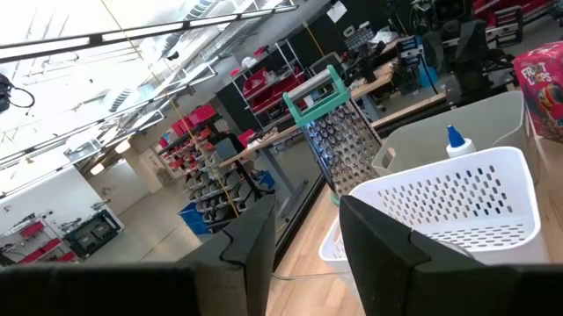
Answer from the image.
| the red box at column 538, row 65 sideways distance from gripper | right: 30.5 cm |
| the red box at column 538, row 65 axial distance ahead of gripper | 27.4 cm |
